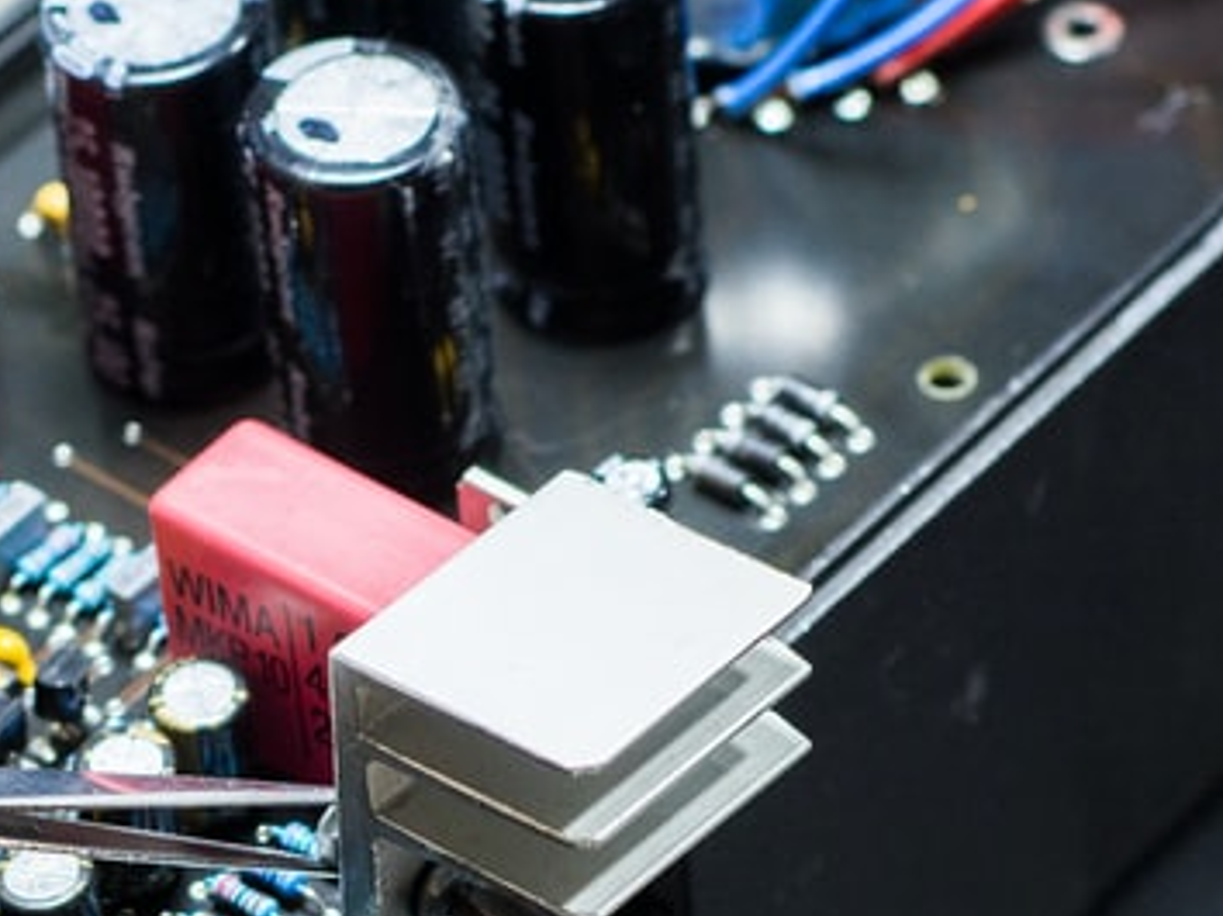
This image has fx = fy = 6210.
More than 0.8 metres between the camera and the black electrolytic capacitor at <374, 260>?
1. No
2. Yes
1
